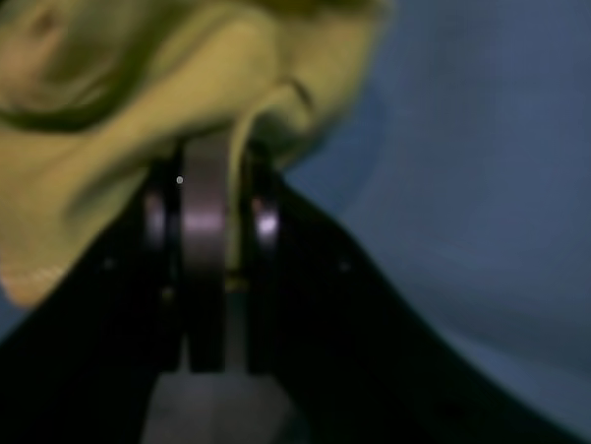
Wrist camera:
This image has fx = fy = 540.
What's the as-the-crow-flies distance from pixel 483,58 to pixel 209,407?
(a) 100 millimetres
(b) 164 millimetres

a

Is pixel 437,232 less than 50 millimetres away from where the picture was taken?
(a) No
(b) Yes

a

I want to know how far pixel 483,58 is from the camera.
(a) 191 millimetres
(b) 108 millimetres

b

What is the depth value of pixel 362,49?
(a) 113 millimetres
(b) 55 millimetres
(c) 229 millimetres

a

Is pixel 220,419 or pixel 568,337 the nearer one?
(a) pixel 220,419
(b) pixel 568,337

b

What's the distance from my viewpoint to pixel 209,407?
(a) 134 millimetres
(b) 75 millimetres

a

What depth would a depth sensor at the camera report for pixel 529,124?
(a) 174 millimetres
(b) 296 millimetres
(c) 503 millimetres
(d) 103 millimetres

d

